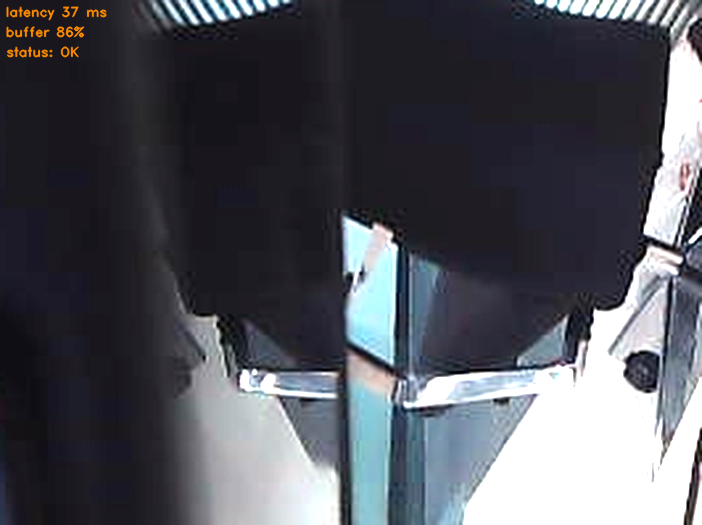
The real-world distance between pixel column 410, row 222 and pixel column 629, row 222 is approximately thirty centimetres.
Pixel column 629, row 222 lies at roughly one hundred fifty-six centimetres from the camera.
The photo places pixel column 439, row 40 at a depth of one hundred fifty-six centimetres.
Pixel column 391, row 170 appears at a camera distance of one hundred forty-eight centimetres.
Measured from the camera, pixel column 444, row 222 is one hundred forty-nine centimetres away.
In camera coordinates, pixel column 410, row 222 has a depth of one hundred forty-eight centimetres.
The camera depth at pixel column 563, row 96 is one hundred fifty-nine centimetres.
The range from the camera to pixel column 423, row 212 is one hundred forty-eight centimetres.
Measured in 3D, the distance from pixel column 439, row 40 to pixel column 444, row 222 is twenty-five centimetres.
